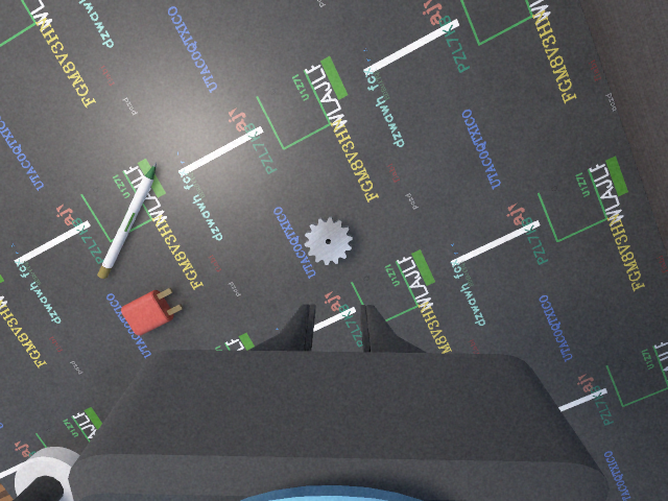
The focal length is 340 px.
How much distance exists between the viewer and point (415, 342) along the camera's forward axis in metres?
0.403

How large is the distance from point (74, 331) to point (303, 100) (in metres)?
0.386

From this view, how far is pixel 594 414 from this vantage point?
1.361 ft

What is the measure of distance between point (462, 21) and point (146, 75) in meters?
0.332

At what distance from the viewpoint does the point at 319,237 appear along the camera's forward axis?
362mm

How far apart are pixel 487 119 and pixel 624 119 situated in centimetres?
39.0

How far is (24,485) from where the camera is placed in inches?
16.84

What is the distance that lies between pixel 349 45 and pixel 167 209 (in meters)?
0.264

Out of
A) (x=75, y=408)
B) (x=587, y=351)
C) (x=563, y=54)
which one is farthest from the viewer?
(x=75, y=408)

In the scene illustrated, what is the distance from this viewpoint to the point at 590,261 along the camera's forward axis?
15.01 inches

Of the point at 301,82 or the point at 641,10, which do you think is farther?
the point at 641,10

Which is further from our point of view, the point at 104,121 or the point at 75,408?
the point at 75,408

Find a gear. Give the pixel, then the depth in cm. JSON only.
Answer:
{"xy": [328, 247], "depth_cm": 36.4}

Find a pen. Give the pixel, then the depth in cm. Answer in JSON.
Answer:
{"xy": [127, 222], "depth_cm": 37.5}

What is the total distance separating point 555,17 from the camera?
1.110 ft

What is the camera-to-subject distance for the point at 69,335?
0.411 m

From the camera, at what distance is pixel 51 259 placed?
0.395 m

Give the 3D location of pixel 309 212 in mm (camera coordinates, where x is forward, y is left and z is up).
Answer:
(378, 28, 43)

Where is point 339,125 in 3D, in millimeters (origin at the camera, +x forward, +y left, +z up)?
(361, -6, 134)

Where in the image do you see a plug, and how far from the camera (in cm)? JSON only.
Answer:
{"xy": [149, 311], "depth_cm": 38.4}
